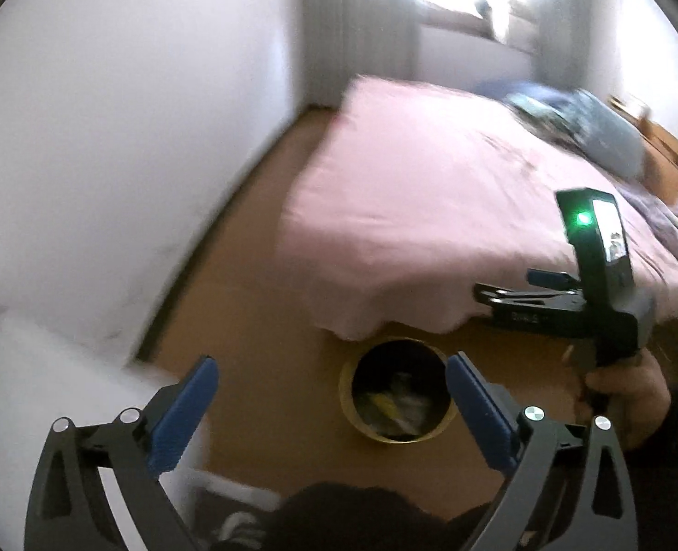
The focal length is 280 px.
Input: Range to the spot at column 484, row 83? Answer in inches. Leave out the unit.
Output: 81.0
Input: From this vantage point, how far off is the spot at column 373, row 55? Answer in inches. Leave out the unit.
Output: 80.8
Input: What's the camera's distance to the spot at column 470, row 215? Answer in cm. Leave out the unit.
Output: 65.5
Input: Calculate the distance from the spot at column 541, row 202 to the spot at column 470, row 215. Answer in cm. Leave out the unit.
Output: 36.6
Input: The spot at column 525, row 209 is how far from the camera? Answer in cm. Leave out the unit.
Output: 70.7
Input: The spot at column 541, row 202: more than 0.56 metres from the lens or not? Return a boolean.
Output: True
